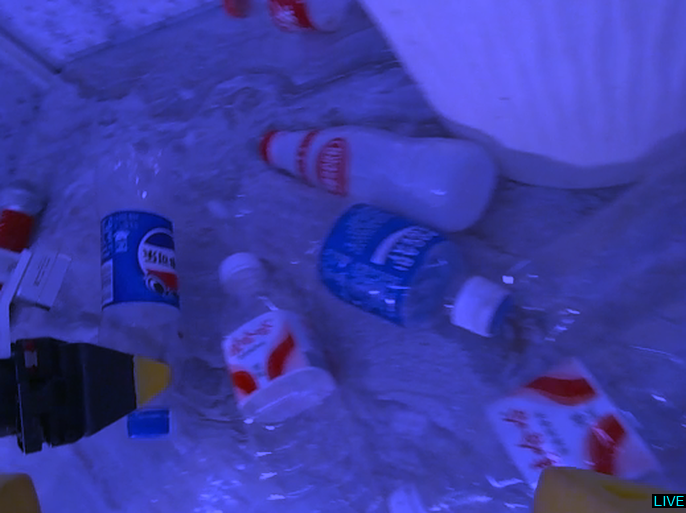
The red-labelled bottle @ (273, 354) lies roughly 23.3 cm from the fingertips.
